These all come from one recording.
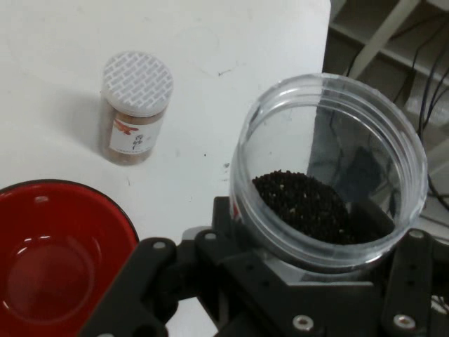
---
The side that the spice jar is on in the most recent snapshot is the left.
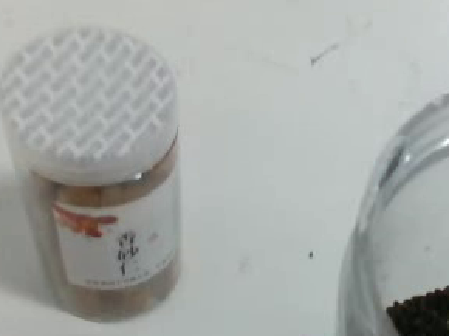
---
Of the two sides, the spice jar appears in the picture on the left.
